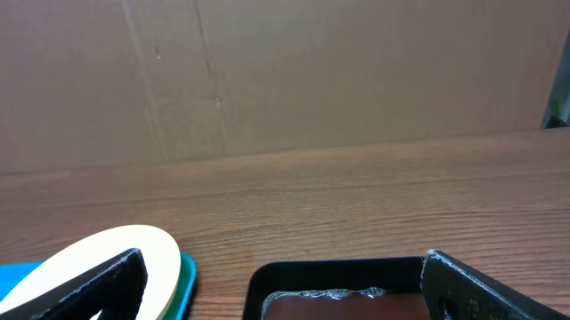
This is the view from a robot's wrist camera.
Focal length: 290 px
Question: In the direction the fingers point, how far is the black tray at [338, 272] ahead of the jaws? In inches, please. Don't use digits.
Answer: Five inches

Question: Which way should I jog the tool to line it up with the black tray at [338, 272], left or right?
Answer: Right

